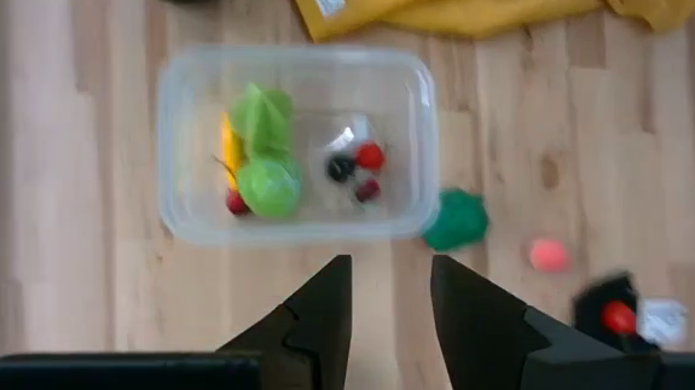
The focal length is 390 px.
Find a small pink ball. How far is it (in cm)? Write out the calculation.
Pixel: (549, 254)
Opposite edges: (549, 239), (549, 272)
Size in the image = 272 - 239 = 33 px
Actual size ≈ 3.0 cm
Distance from the camera = focal length · actual size / size in the image = 390 · 3.0 / 33 = 35.5 cm
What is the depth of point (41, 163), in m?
0.300
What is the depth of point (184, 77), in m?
0.252
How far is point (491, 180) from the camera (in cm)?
35.1
